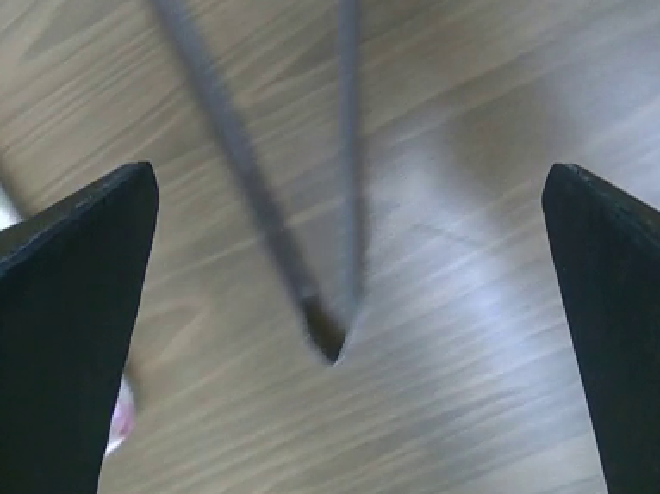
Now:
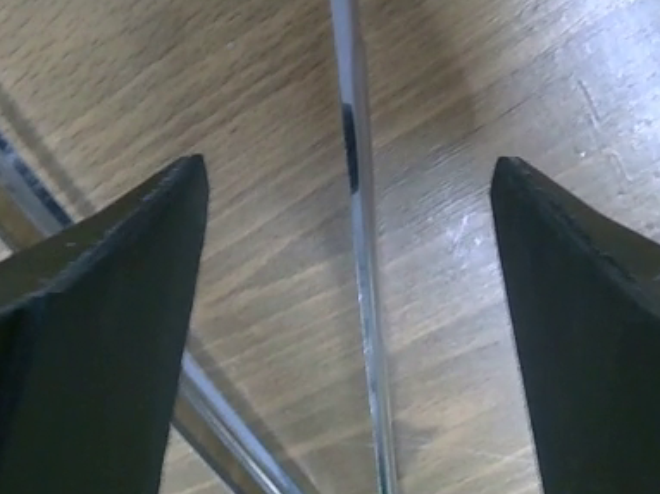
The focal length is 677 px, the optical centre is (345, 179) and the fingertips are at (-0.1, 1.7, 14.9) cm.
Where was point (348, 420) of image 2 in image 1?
[336, 193]
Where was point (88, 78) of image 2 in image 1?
out of view
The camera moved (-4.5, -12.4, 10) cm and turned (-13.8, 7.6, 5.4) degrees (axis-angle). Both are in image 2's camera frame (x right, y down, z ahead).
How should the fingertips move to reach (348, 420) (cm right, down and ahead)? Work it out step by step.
In image 1: (336, 193)
Lens distortion: small
Without the rotation = (336, 193) rotated by (13.8, -7.6, -5.4) degrees = (237, 32)
Parallax in y = 32 - 420 = -388 px
Pixels from centre = 32 - 179 = -147 px
Depth = (focal length * move down - pixels from centre * move ahead) / parallax = (677 * (-12.4) - (-147) * 10) / (-388) = (-8394.8 - (-1470)) / (-388) = -6924.8 / (-388) = 17.8 cm
Right of the camera = (x - centre x) * depth / focal length = (348 - 345) * 17.8 / 677 = 0.1 cm
Down from the camera = (y - centre y) * depth / focal length = (420 - 179) * 17.8 / 677 = 6.3 cm
From the fingertips = (right, down, depth) - fingertips = (0.1, 6.3, 17.8) - (-0.1, 1.7, 14.9) = (0.2, 4.6, 2.9) cm
Between the fingers? no
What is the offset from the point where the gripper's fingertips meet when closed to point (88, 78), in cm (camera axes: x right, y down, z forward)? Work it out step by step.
In image 1: out of view, so can't triangulate
Estimated depth ~ 16.9 cm
Right of the camera = (x - centre x) * depth / focal length = (88 - 345) * 16.9 / 677 = -6.4 cm
Down from the camera = (y - centre y) * depth / focal length = (78 - 179) * 16.9 / 677 = -2.5 cm
From the fingertips = (right, down, depth) - fingertips = (-6.4, -2.5, 16.9) - (-0.1, 1.7, 14.9) = (-6.3, -4.2, 2.0) cm
Between the fingers? no
